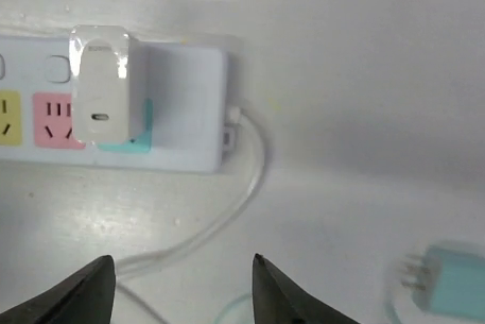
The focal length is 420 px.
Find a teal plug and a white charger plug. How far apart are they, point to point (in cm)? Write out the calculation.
Teal plug: pixel (458, 284), depth ≈ 26.4 cm
White charger plug: pixel (101, 84), depth ≈ 18.5 cm
Difference across the image ≈ 23.3 cm
Depth difference = 26.4 - 18.5 = 7.9 cm
Total distance = √(difference across the image² + depth difference²) = √(23.3² + 7.9²) = 24.6 cm
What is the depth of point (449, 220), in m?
0.281
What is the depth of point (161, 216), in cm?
29.0
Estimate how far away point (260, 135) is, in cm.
27.2
